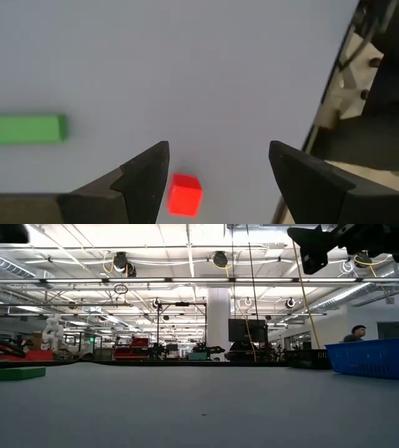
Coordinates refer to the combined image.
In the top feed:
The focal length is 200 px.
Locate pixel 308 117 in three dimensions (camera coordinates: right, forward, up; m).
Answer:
(0.122, 0.229, -0.004)

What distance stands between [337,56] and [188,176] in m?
0.212

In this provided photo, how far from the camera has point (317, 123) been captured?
23.7 centimetres

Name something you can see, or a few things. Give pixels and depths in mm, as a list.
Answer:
- green bar (33,129): 173 mm
- small red cube (185,194): 197 mm

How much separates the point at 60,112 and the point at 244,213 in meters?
0.218

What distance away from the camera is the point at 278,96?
0.218 m

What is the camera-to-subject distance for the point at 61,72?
0.174 metres

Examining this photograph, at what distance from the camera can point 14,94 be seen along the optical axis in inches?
6.65

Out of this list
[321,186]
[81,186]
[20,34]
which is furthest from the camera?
[81,186]

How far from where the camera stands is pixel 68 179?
0.614 ft

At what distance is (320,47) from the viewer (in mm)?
218

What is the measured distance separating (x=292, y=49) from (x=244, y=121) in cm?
9.3

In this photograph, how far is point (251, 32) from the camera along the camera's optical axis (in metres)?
0.202

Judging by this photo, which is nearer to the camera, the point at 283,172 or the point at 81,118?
the point at 283,172

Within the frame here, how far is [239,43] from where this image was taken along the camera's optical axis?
0.202 meters

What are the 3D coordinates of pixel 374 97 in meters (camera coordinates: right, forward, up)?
(0.218, 0.251, 0.021)

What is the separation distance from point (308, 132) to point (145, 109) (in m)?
0.184

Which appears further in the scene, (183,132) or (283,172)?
(183,132)
